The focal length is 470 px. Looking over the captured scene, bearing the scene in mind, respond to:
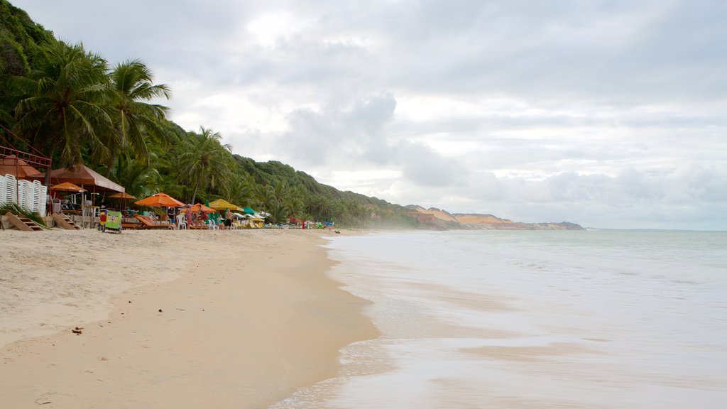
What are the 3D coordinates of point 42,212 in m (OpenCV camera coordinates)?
(-11.32, 0.29, 16.61)

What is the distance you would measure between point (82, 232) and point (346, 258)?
10214 mm

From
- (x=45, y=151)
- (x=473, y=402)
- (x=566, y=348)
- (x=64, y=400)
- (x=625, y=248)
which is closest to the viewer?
(x=64, y=400)

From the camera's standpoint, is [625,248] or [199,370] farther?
[625,248]

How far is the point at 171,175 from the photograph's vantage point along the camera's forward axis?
40719mm

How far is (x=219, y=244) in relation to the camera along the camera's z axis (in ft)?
62.6

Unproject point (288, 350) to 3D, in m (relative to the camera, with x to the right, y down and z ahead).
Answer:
(-0.75, 1.47, 4.74)

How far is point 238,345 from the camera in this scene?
4.71 meters

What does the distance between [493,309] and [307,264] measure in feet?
28.2

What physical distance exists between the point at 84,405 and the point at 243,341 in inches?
77.9

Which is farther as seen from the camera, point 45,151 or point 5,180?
point 45,151

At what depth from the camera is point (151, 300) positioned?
638 cm

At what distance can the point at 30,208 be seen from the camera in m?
15.4

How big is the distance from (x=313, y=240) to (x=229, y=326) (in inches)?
1397

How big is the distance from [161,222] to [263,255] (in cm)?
1027

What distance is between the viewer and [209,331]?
16.8 feet

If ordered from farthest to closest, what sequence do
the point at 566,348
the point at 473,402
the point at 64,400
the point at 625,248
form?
the point at 625,248, the point at 566,348, the point at 473,402, the point at 64,400

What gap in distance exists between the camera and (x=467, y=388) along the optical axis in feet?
12.7

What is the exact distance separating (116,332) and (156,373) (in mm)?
1301

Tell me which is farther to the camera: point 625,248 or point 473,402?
point 625,248

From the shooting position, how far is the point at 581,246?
36562 millimetres

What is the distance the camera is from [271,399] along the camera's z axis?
135 inches

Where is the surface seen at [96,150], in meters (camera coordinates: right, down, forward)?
(-12.34, -2.51, 21.81)
